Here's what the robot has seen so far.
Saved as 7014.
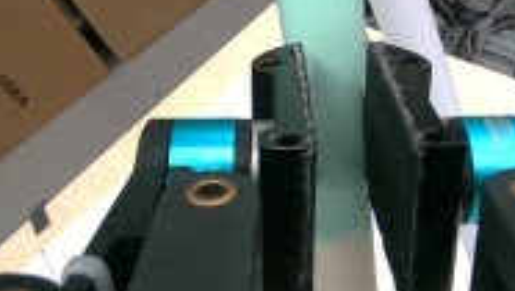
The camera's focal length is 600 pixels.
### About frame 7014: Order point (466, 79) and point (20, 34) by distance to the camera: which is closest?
Point (466, 79).

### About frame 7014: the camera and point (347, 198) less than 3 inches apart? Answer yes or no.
No.

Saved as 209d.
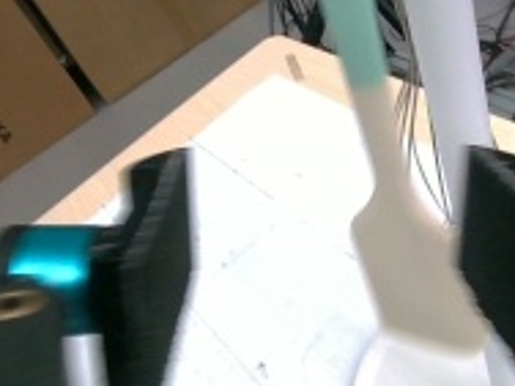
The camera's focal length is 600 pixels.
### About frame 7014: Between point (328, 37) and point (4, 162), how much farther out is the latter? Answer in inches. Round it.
83 inches more distance.

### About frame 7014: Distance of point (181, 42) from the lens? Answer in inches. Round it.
88 inches from the camera.

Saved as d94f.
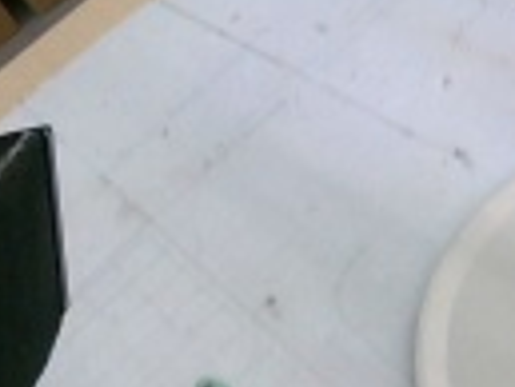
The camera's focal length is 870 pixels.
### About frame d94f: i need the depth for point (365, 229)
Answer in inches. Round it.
The depth is 17 inches.

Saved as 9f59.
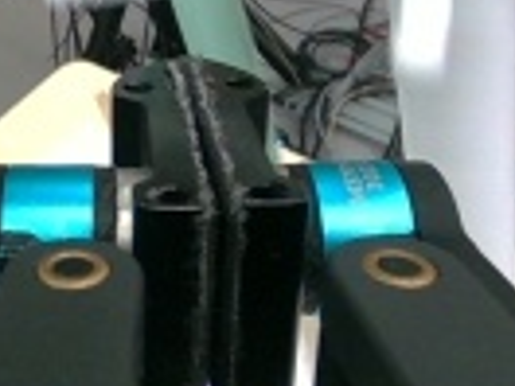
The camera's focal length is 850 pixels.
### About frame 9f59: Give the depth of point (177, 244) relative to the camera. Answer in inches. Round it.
About 3 inches from the camera.

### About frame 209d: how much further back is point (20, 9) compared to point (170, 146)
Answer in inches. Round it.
46 inches.

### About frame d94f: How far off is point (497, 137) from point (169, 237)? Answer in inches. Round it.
It comes to 7 inches.

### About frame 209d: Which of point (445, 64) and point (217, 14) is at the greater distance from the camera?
Probably point (217, 14).

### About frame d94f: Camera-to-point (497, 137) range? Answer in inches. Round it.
17 inches from the camera.

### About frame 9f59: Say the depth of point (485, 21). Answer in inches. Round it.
5 inches.

